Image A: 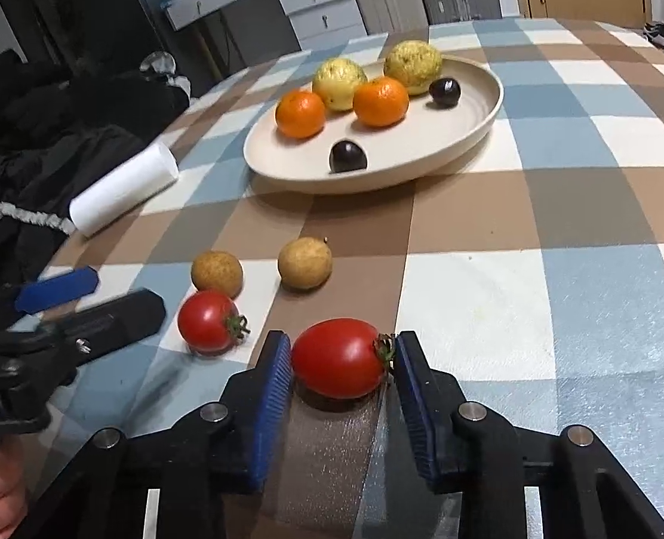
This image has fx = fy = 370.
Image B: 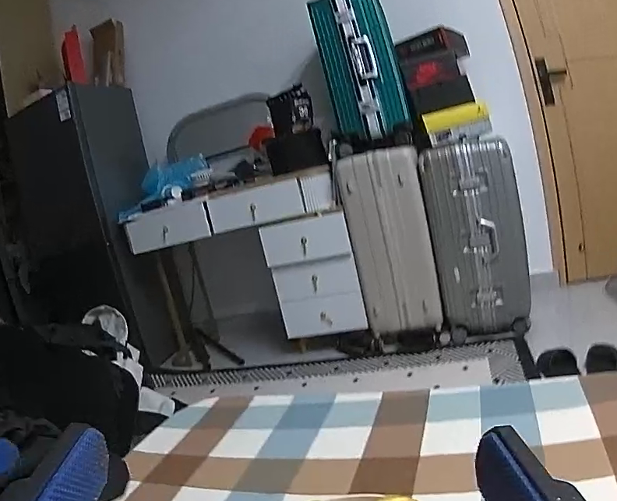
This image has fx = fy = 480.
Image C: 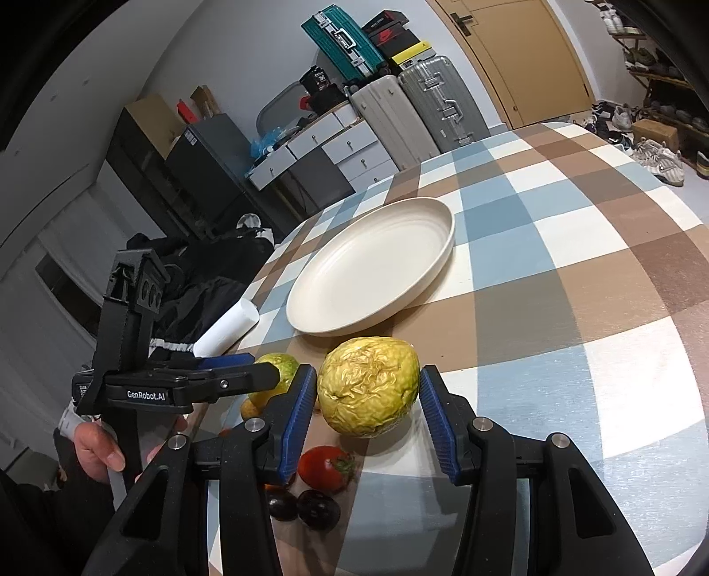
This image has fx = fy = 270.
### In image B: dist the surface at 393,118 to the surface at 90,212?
That's roughly 54.7 in.

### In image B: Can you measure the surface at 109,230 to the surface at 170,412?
My estimate is 52.1 in.

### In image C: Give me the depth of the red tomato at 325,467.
That's 5.0 in.

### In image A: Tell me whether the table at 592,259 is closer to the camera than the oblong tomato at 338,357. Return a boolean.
False

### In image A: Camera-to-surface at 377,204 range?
It's 8.7 in away.

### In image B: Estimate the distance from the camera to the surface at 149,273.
90.2 in, roughly.

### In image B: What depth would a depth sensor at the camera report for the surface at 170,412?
Roughly 39.7 in.

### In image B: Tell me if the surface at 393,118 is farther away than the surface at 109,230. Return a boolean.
False

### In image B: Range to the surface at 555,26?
Around 77.2 in.

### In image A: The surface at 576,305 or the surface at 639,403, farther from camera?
Probably the surface at 576,305.

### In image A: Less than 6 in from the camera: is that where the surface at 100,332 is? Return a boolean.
True

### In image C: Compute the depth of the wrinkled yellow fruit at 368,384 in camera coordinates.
Its depth is about 4.2 in.

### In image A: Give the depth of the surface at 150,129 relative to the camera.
It's about 25.9 in away.

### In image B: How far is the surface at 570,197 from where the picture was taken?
That's 84.0 in.

